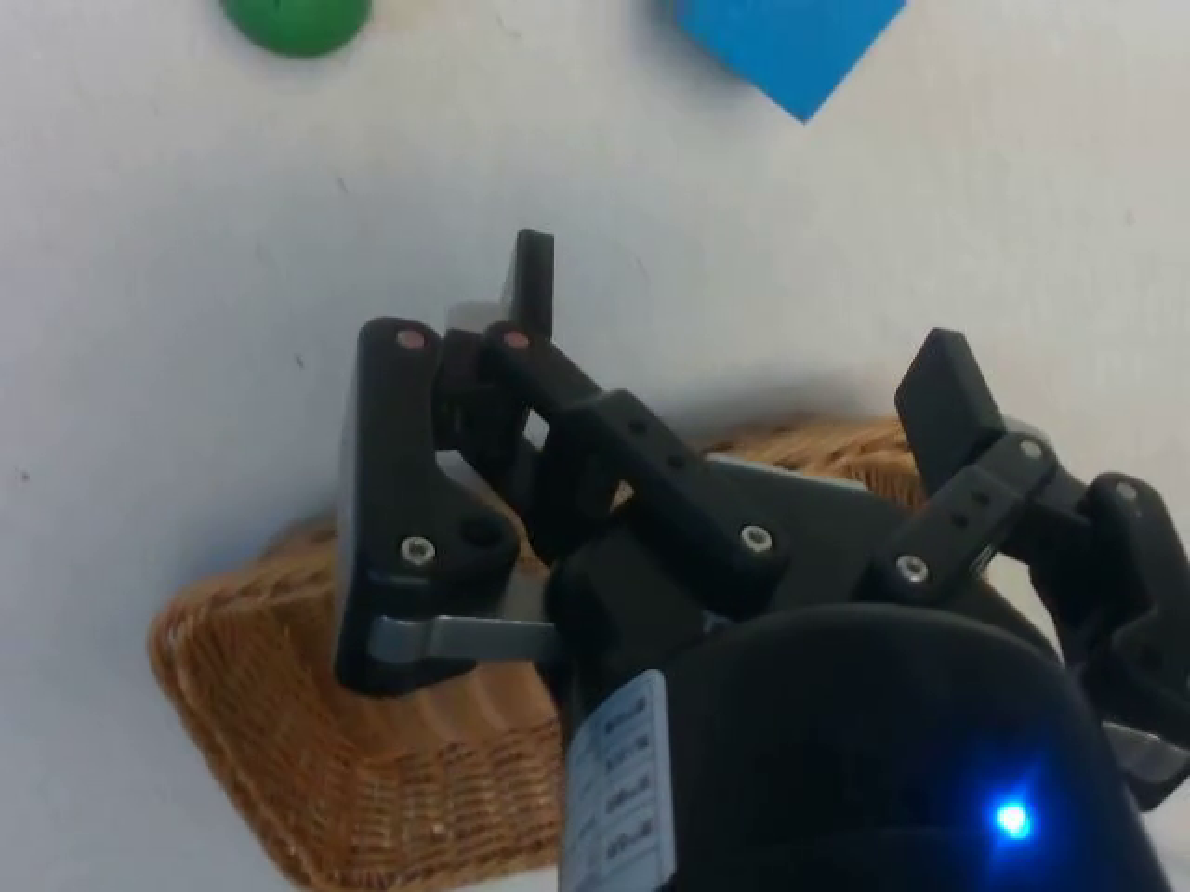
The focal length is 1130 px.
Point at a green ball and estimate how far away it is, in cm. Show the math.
Pixel: (307, 32)
Edge pixels: (240, 28), (359, 28)
Apparent size = 359 - 240 = 119 px
True size ≈ 3.1 cm
Distance from the camera = focal length · true size / apparent size = 1130 · 3.1 / 119 = 29.4 cm
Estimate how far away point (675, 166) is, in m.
0.38
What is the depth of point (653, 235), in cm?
38.9
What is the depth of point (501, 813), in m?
0.50
